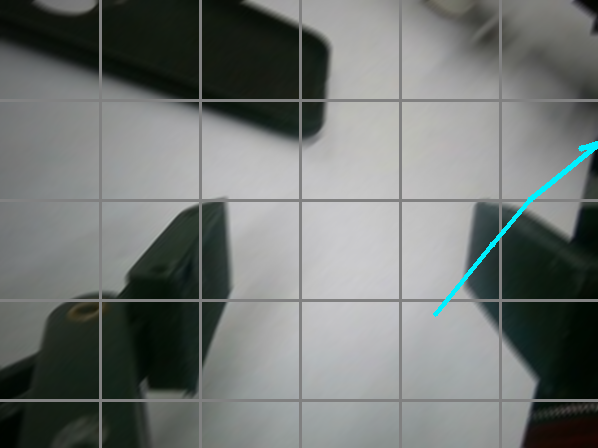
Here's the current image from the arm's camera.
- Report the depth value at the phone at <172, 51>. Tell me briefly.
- 19.6 cm from the camera.
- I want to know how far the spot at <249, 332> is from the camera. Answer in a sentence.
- The camera is 14.5 cm from the spot at <249, 332>.
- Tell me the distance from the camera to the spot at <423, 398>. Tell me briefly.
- Around 15.5 cm.
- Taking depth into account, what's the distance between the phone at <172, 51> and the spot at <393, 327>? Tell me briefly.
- Roughly 16.3 cm in a straight line.
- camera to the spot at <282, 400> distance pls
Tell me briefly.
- Roughly 13.7 cm from the viewpoint.
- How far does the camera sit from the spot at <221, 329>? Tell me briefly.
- Estimated at 14.1 cm.
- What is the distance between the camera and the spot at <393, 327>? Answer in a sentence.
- I'd estimate 16.6 cm.
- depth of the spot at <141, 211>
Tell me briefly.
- 15.3 cm, roughly.
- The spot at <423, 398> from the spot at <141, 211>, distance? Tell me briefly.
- Close to 12.9 cm.
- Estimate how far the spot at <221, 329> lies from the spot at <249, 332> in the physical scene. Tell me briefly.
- roughly 1.0 cm
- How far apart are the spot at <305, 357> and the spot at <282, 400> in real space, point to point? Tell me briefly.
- ~1.7 cm
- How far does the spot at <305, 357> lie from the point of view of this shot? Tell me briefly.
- Somewhere near 14.7 cm.
